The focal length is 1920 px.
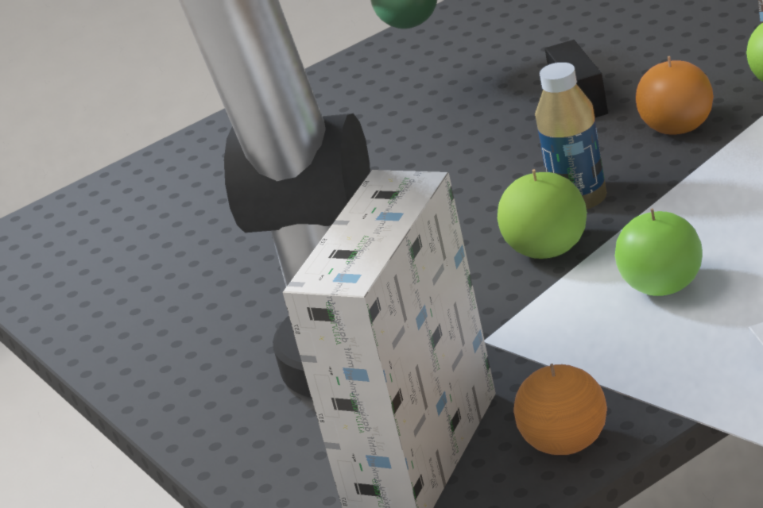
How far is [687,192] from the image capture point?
168.3 cm

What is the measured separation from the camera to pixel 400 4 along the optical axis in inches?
72.47

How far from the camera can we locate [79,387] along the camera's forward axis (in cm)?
162.0

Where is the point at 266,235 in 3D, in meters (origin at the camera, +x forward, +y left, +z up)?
(1.771, 0.106, 0.017)

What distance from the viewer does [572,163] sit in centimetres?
167.1

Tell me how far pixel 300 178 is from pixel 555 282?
28.2 centimetres

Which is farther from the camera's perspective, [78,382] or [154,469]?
[78,382]

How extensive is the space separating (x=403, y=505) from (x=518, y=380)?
7.12 inches

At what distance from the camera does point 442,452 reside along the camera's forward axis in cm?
140.2

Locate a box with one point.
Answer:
(393,341)

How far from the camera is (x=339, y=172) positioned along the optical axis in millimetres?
1426

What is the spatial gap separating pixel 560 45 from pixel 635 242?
399 millimetres

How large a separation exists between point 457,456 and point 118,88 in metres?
2.253

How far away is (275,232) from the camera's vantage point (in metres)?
1.486

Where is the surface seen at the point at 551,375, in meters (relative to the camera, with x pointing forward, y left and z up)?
(1.394, -0.123, -0.088)

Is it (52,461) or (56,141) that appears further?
(56,141)

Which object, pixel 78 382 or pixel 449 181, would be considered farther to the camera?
pixel 78 382

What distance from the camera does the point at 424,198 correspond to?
1.363 meters
